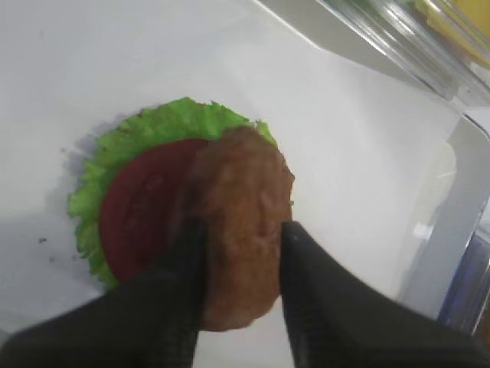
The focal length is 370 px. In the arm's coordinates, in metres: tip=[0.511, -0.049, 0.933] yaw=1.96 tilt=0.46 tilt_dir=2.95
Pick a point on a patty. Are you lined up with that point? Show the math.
Patty: at (241, 192)
Spot straight below the gripper: (245, 275)
Offset right in the picture ≈ -0.001 m
Offset up in the picture ≈ 0.026 m
Picture right, in the arm's axes = (cos(yaw), sin(yaw)) = (cos(1.96), sin(1.96)) = (-0.379, 0.925)
Picture up, in the arm's axes = (-sin(yaw), cos(yaw)) = (-0.925, -0.379)
Move = offset right · picture right + offset up · picture up = -0.001 · (-0.379, 0.925) + 0.026 · (-0.925, -0.379) = (-0.024, -0.011) m
Target = tip + move = (0.511, -0.049) + (-0.024, -0.011) = (0.487, -0.060) m
Length of the move = √((-0.024)² + (-0.011)²) = 0.026 m
Lined up (within 0.02 m)? 0.026 ≥ 0.02, so no
